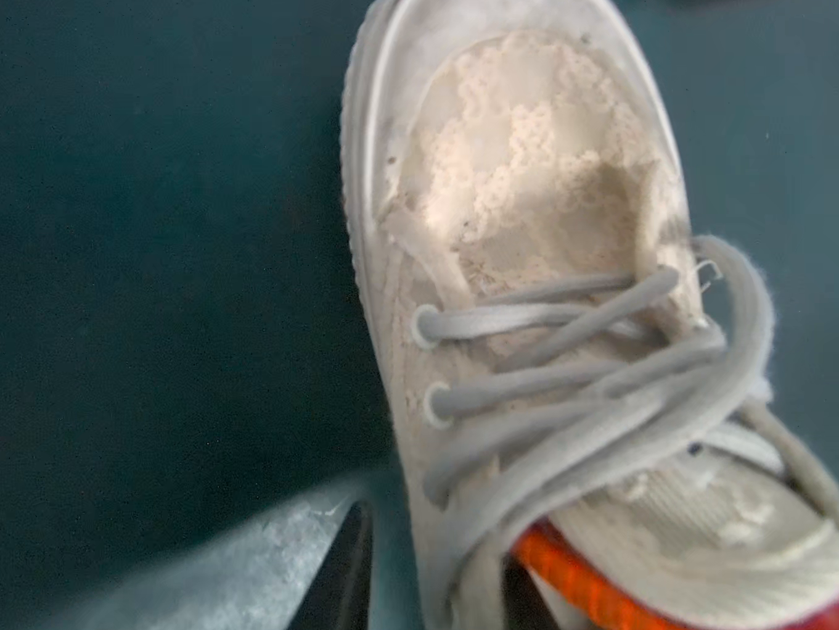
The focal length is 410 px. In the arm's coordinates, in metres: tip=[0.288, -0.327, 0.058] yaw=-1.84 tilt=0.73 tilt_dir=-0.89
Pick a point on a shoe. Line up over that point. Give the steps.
Shoe: pixel (596, 448)
Where the gripper would land: (426, 534)
Offset right in the image ≈ 0.019 m
Offset up in the image ≈ 0.022 m
Image right, in the arm's axes = (cos(yaw), sin(yaw)) = (cos(-1.84), sin(-1.84)) = (-0.266, -0.964)
Image up, in the arm's axes = (-sin(yaw), cos(yaw)) = (0.964, -0.266)
Move = offset right × image right + offset up × image up = 0.019 × (-0.266, -0.964) + 0.022 × (0.964, -0.266) = (0.016, -0.024) m
Goal = tip + move = (0.288, -0.327) + (0.016, -0.024) = (0.304, -0.351) m
Distance to move = √(0.016² + (-0.024)²) = 0.029 m
Lined up before moving (within 0.02 m)? 0.029 ≥ 0.02, so no
